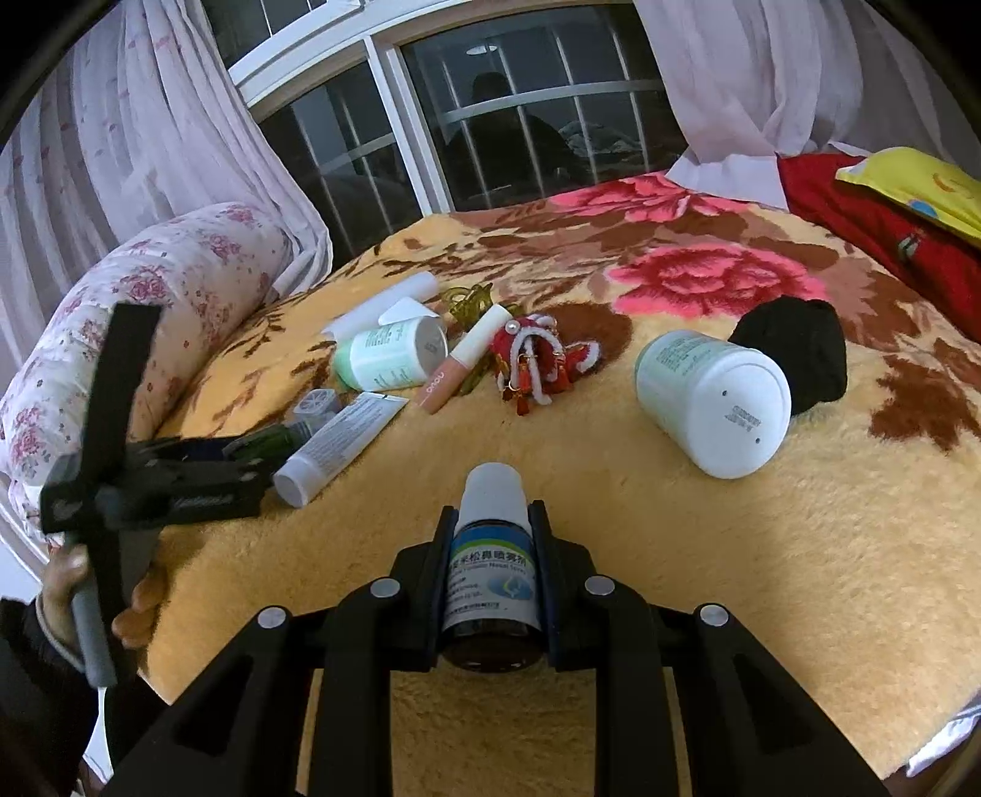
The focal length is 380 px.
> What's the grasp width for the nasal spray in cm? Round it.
2
